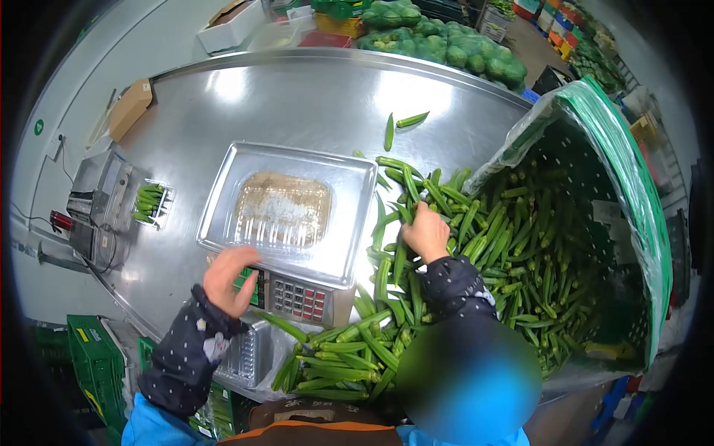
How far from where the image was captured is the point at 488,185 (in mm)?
477

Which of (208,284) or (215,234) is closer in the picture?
(208,284)

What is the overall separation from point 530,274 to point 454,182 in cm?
30.4

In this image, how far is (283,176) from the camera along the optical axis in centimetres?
43.2

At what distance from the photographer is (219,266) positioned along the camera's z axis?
0.25m

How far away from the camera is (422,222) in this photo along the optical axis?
0.41 metres

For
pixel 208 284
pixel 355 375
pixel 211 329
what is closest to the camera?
pixel 211 329

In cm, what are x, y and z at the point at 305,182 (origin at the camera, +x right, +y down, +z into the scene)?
(-10.4, -6.8, 43.0)

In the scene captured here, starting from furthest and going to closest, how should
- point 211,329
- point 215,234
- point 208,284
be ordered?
1. point 215,234
2. point 208,284
3. point 211,329

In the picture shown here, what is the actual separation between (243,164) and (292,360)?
17.08 inches

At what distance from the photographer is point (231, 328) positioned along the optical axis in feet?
0.81

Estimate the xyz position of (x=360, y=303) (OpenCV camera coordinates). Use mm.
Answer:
(3, 182, 465)

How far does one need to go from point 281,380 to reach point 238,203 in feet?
1.30

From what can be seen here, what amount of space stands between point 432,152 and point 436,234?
0.29 m

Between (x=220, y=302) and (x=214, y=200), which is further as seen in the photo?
(x=214, y=200)

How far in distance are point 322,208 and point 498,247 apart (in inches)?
14.91

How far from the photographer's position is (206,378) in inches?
7.74

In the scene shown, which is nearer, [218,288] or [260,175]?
[218,288]

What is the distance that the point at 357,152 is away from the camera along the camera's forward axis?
0.55 metres

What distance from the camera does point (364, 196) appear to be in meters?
0.41

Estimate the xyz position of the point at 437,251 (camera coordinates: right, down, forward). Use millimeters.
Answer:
(135, 58, 375)

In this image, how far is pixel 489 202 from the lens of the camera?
493 millimetres

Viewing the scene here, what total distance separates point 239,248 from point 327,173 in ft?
0.73
